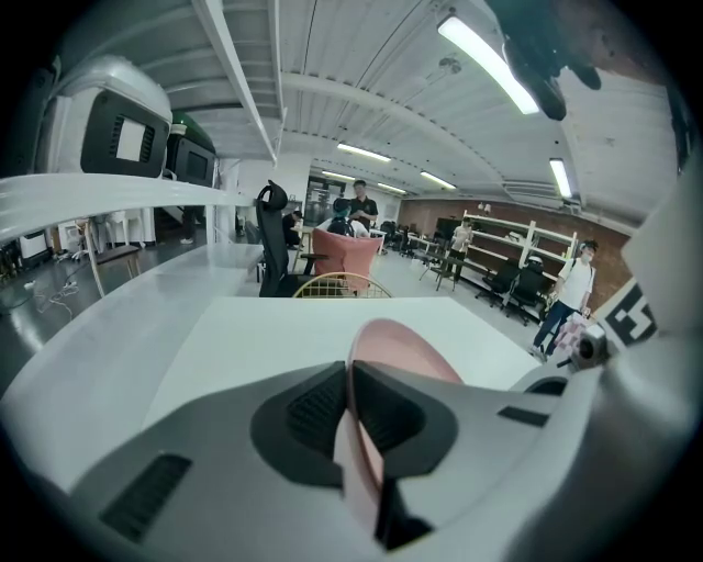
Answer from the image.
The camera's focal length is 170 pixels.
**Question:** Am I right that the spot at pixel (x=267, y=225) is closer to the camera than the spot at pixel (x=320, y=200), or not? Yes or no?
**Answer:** yes

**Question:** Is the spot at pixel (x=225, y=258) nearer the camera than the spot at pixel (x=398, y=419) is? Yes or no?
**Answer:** no

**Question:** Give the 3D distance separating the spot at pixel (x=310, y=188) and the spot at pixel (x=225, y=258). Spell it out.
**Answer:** four hundred forty-four centimetres

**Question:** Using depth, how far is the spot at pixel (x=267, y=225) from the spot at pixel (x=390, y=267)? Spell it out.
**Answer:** three hundred sixty-seven centimetres

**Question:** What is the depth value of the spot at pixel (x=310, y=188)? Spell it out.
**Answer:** four hundred fifty-four centimetres

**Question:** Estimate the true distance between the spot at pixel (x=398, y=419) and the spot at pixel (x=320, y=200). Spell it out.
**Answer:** five hundred forty centimetres

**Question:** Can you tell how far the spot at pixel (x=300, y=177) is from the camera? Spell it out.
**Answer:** four hundred twenty-six centimetres

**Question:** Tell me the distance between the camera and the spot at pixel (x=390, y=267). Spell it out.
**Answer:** four hundred twenty centimetres

